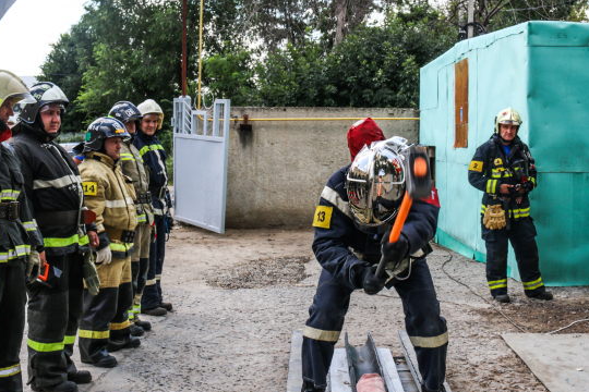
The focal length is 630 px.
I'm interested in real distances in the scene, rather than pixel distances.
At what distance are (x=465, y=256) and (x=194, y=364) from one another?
18.9ft

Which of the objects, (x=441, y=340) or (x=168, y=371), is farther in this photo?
(x=168, y=371)

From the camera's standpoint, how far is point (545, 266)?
24.0 ft

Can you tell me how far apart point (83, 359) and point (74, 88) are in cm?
4572

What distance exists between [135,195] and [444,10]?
65.2 ft

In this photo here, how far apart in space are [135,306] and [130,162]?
1385 millimetres

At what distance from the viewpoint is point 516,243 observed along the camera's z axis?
685 cm

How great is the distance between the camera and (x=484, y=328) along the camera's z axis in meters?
5.89

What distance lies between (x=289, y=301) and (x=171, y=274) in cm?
226

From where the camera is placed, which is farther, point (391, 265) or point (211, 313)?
point (211, 313)

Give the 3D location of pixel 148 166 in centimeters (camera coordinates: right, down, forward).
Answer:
(-142, -29, 640)

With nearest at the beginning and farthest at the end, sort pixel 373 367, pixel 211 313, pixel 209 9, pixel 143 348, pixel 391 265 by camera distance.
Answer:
pixel 391 265 → pixel 373 367 → pixel 143 348 → pixel 211 313 → pixel 209 9

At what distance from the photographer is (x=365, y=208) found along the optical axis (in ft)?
11.5

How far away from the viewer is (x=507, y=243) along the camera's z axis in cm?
678

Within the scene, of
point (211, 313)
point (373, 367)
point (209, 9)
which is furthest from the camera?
point (209, 9)

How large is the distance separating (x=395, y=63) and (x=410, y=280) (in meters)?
11.1

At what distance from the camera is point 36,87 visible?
15.1ft

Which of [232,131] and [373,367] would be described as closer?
[373,367]

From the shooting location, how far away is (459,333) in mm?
5725

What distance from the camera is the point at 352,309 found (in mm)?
6669

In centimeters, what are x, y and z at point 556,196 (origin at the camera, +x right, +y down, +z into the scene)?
(310, 1, 725)

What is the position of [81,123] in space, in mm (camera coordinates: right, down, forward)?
(-14808, -5057, 45796)

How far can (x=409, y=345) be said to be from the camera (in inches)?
202
